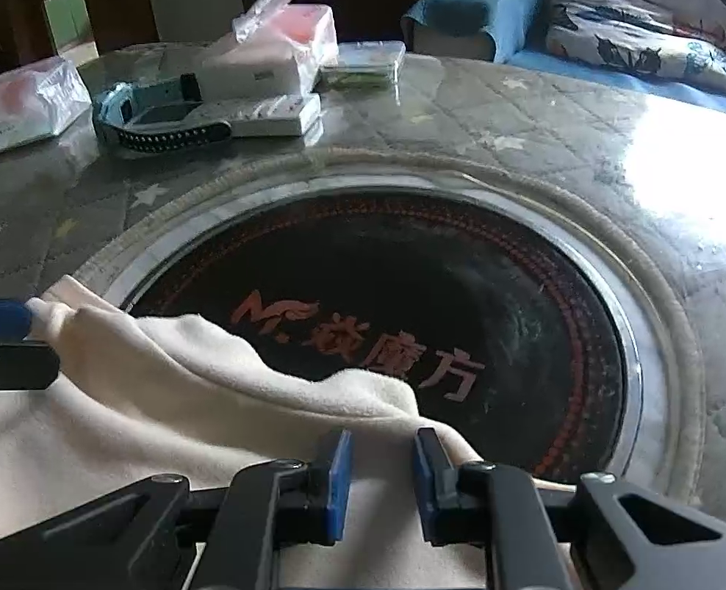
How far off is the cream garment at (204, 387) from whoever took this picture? Around 17.9 centimeters
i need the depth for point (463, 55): Around 119.5 centimeters
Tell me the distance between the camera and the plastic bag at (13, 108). Around 42.2 centimeters
